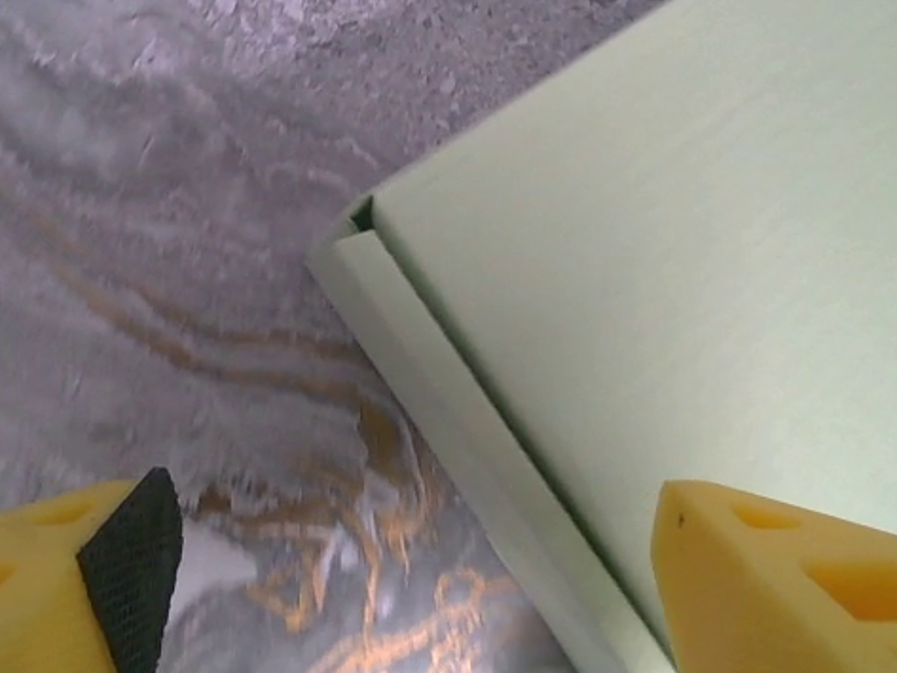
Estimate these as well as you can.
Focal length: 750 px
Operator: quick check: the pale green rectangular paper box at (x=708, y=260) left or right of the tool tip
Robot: Right
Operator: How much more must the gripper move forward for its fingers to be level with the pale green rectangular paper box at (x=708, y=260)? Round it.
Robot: About 0.03 m
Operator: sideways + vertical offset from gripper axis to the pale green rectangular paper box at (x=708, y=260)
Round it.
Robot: Right 0.05 m / up 0.02 m
